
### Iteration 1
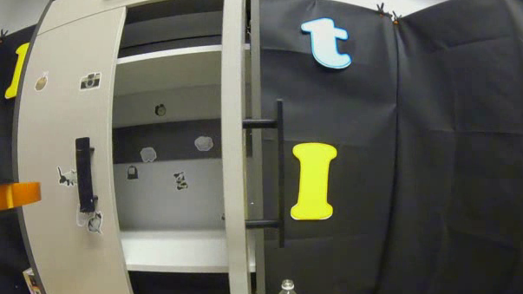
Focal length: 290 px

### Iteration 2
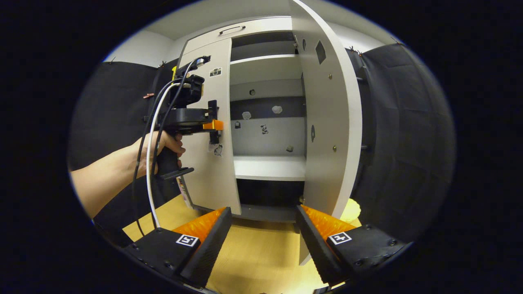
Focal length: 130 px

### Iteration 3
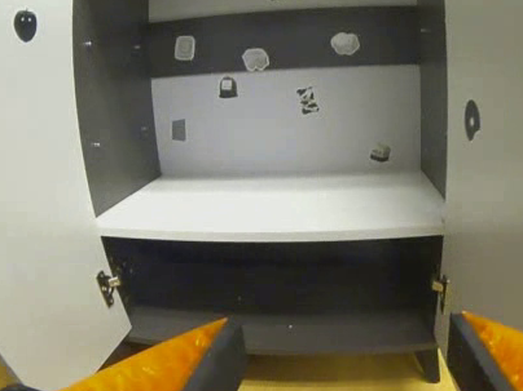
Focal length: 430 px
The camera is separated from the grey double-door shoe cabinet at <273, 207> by 598 millimeters.
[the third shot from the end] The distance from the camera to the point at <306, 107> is 923 millimeters.
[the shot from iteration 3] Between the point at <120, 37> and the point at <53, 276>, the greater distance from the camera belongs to the point at <120, 37>.
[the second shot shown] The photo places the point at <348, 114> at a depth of 98 millimeters.
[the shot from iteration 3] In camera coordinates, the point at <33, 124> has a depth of 452 millimeters.
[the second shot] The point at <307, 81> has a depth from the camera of 276 millimeters.
